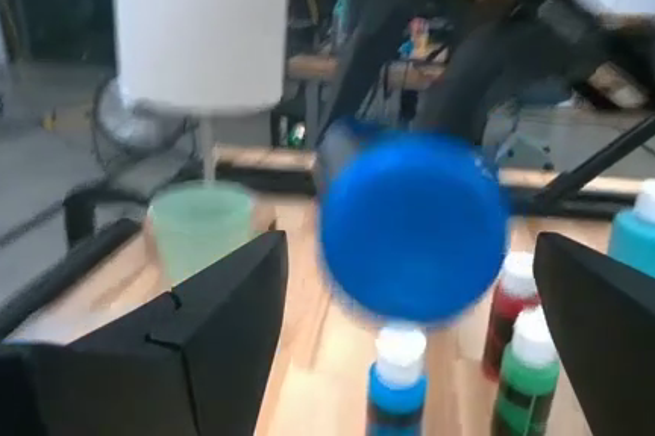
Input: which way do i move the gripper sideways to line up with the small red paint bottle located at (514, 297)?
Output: right
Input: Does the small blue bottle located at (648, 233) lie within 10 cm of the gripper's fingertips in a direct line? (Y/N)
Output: N
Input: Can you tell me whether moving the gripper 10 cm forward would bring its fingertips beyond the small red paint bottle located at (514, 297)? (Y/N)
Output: N
